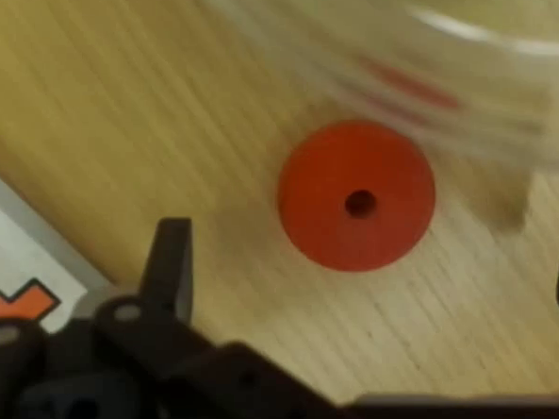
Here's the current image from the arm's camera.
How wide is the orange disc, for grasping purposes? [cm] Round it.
4 cm
